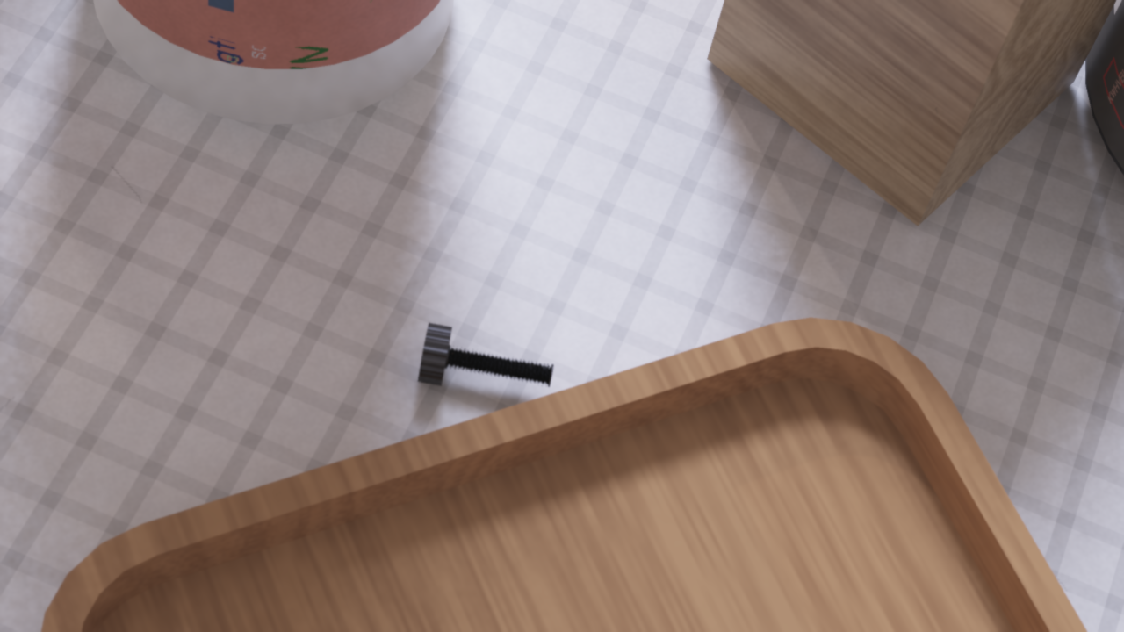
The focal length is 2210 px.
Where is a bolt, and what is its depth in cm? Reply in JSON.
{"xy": [448, 355], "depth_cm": 34.8}
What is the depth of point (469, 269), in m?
0.365
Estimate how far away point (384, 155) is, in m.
0.376
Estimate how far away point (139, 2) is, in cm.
36.1
